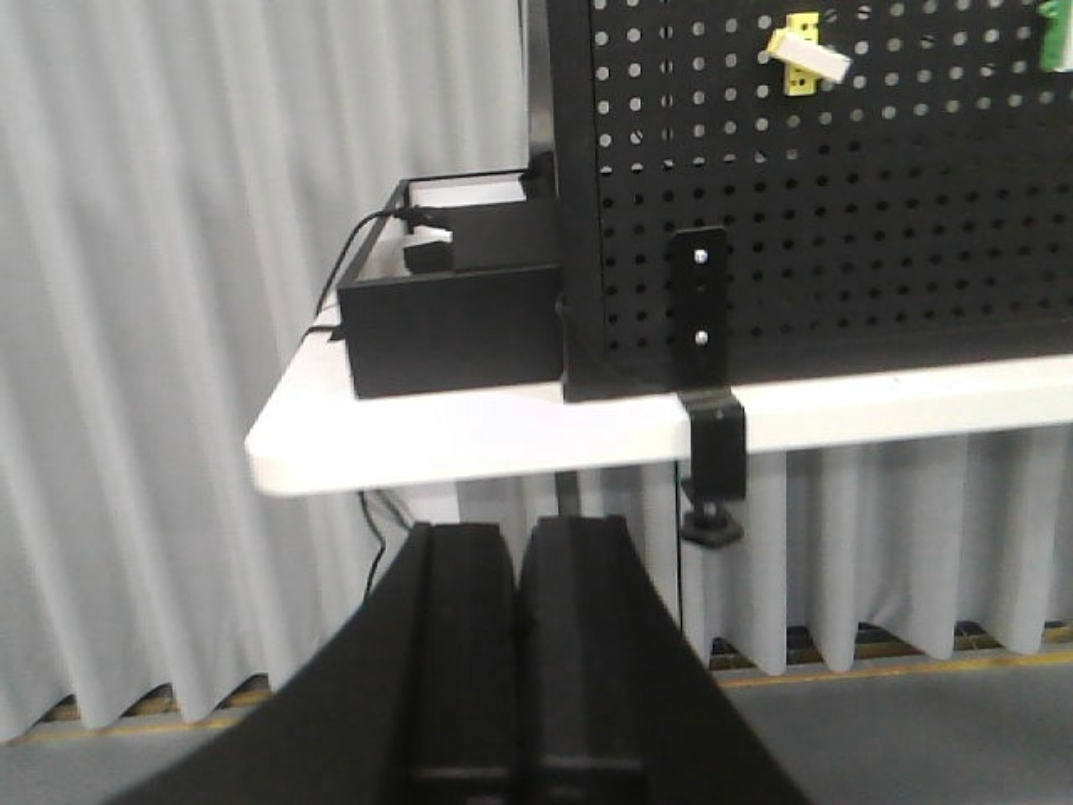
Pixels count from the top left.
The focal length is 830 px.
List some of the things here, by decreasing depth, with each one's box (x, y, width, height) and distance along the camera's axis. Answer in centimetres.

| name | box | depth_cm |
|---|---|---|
| black clamp | [669, 228, 77, 320] | 44.3 |
| black pegboard | [550, 0, 523, 386] | 44.0 |
| yellow plastic part | [776, 12, 44, 84] | 41.0 |

